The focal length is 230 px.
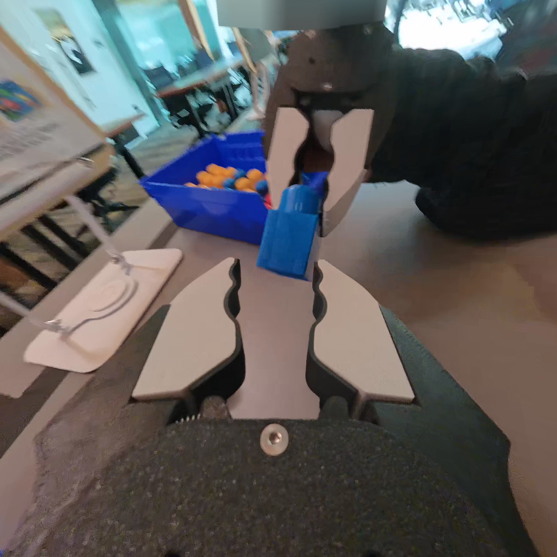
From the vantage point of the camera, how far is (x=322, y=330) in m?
0.081

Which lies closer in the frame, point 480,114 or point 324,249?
point 480,114

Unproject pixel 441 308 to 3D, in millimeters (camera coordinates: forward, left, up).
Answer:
(233, -163, -30)

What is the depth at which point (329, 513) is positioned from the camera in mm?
40

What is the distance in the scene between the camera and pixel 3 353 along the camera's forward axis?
1.144ft

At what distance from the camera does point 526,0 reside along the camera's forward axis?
85.43 inches

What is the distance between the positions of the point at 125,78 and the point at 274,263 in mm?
7032

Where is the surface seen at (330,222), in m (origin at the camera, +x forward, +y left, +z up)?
(0.181, -0.041, 0.043)

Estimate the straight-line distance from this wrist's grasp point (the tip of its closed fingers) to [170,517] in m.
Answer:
0.117

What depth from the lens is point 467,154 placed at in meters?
0.240

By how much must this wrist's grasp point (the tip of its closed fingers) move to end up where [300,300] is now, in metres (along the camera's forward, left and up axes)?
(0.138, -0.028, -0.036)

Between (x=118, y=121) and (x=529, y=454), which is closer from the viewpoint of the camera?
(x=529, y=454)

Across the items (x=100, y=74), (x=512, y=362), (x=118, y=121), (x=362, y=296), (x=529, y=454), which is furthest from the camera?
(x=100, y=74)

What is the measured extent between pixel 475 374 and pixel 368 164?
187 millimetres

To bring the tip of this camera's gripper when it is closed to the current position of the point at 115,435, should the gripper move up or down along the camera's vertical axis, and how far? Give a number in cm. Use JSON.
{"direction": "down", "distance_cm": 4.5}

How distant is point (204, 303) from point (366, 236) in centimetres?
29.0

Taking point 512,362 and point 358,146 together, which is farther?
point 512,362

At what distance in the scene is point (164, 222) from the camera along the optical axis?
1.687 ft

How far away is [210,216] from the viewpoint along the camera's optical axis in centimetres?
38.0

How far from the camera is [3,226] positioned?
0.240 meters

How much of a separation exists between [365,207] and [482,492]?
14.85 inches

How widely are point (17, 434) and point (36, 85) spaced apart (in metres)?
0.408

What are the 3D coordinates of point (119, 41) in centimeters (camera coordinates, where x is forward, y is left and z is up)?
(454.3, 309.9, 461.6)

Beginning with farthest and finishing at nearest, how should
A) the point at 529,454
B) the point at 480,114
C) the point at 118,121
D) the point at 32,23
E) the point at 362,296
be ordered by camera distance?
1. the point at 32,23
2. the point at 118,121
3. the point at 480,114
4. the point at 529,454
5. the point at 362,296

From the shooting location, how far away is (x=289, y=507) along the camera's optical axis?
0.040 meters

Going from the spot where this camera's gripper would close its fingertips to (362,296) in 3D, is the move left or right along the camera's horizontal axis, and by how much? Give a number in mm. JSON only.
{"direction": "right", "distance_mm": 36}

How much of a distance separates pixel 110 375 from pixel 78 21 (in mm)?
6921
